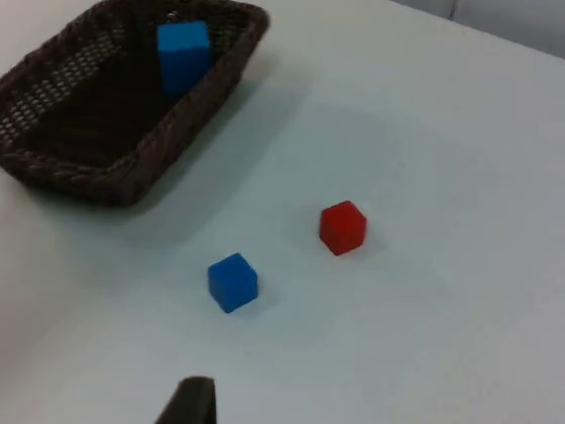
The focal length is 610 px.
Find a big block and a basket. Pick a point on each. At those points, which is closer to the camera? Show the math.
Big block: at (184, 56), depth ≈ 60.4 cm
Basket: at (41, 160), depth ≈ 49.8 cm
Compare the depths: 49.8 < 60.4
Answer: basket
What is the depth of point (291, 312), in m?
0.47
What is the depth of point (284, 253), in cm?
50.9
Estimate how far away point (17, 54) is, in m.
0.73
